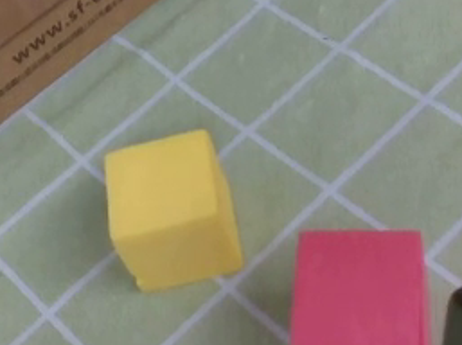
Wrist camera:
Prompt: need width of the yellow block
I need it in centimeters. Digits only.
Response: 4.1

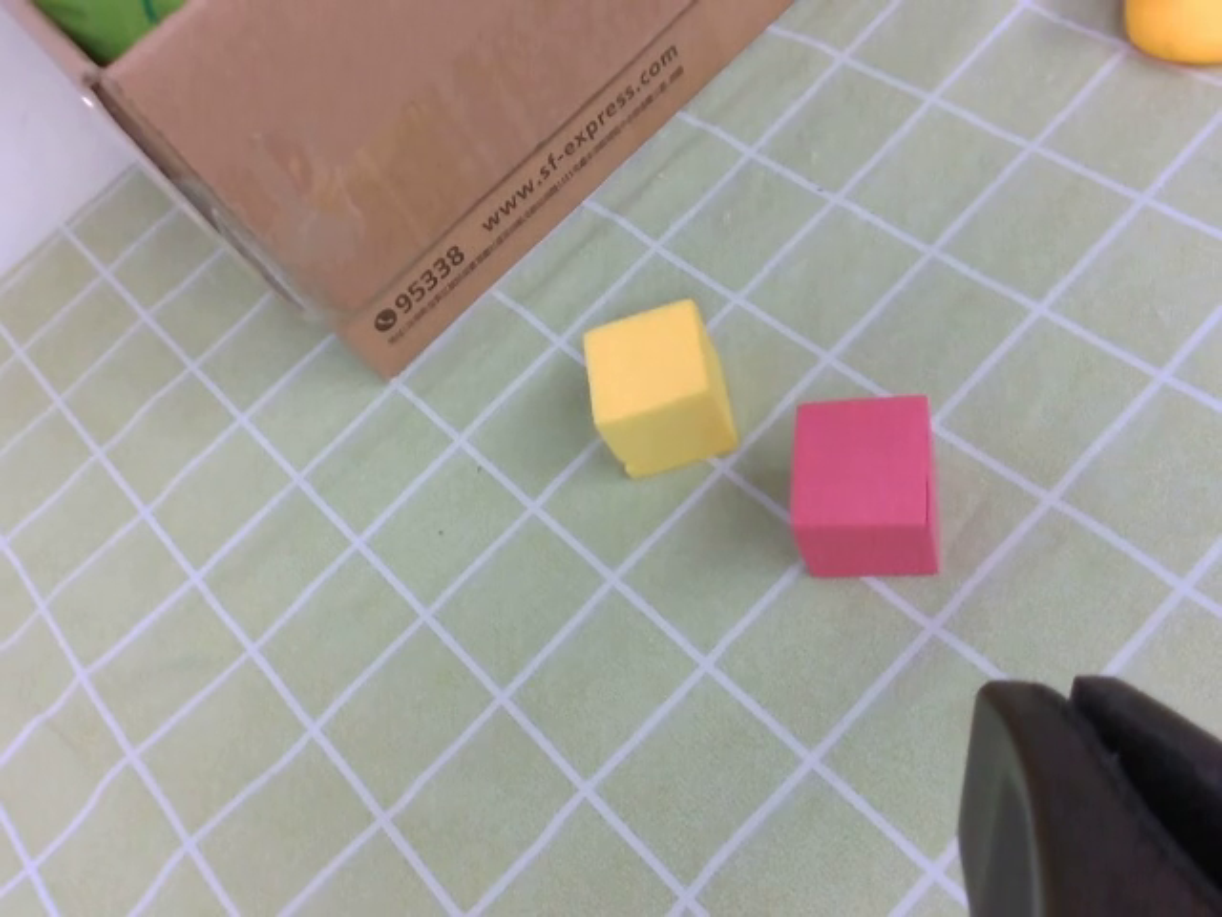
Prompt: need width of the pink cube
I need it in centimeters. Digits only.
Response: 3.6

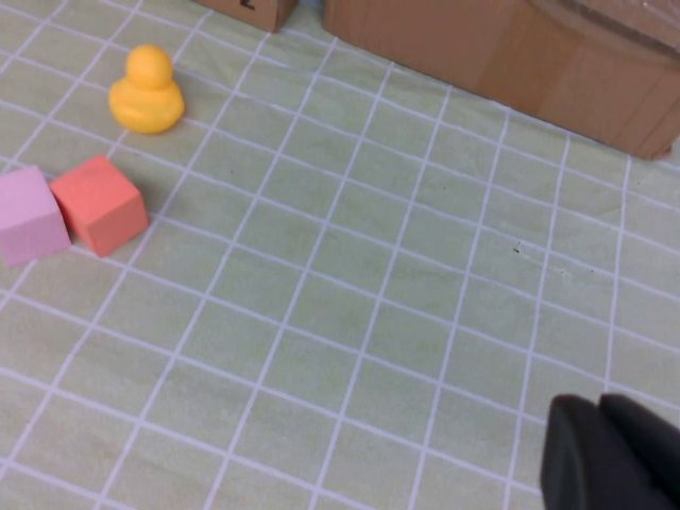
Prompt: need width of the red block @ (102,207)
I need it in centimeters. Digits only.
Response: 4.5

